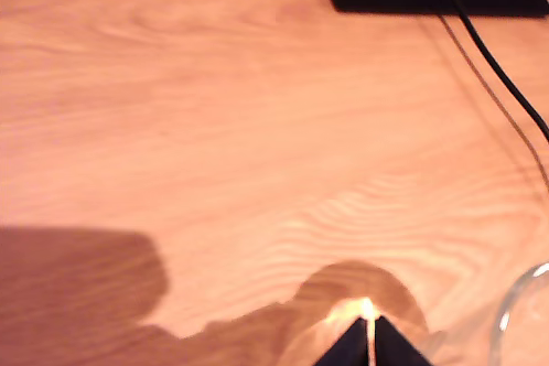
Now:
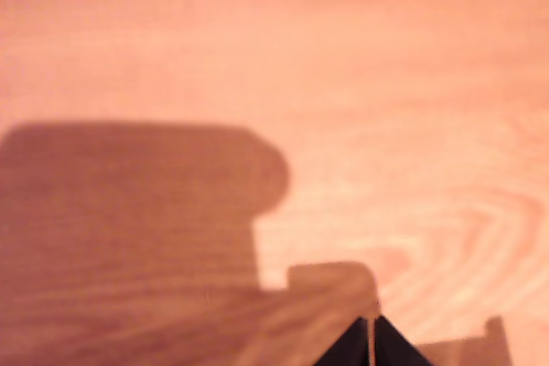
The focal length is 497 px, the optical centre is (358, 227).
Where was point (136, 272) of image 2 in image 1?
out of view
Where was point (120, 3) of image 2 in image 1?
out of view
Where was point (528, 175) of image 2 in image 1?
[328, 263]
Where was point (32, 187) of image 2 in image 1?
out of view
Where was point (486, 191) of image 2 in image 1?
[290, 288]
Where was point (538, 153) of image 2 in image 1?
[335, 240]
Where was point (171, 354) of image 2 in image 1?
out of view
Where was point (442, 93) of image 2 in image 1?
[231, 203]
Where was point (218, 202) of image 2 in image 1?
out of view
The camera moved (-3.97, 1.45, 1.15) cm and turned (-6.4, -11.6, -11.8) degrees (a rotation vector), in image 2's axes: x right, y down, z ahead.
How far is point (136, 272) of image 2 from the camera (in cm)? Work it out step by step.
Same point in image 1: out of view, so can't triangulate
Estimated depth ~ 15.4 cm
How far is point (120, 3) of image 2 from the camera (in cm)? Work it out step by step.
Same point in image 1: out of view, so can't triangulate
Estimated depth ~ 17.6 cm
